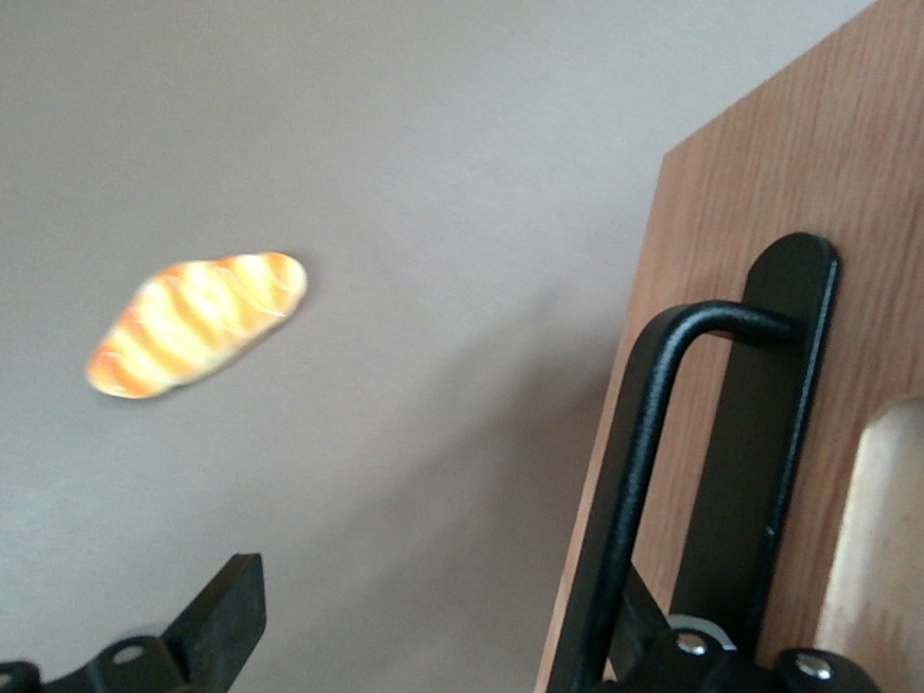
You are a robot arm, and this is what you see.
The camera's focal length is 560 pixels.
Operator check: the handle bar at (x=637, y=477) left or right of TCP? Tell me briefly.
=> To line up with the handle bar at (x=637, y=477), the gripper must shift right.
